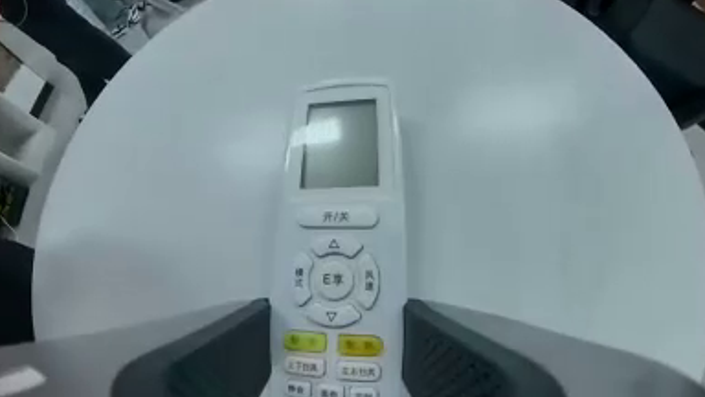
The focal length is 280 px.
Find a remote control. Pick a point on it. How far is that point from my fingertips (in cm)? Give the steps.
Where the fingertips would meet: pixel (322, 298), depth ~ 10.7 cm
Remote control: pixel (336, 298), depth ~ 10.1 cm
Ahead = object depth - fingertip depth = 10.1 - 10.7 = -0.6 cm
Right of the fingertips ~ 0.6 cm
Down from the fingertips ~ -0.2 cm
Straight-line distance = sqrt(ahead**2 + right**2 + down**2) = sqrt((-0.6)**2 + 0.6**2 + (-0.2)**2) = 0.9 cm
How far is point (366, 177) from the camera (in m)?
0.113
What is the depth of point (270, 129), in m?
0.164
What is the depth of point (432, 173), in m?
0.134
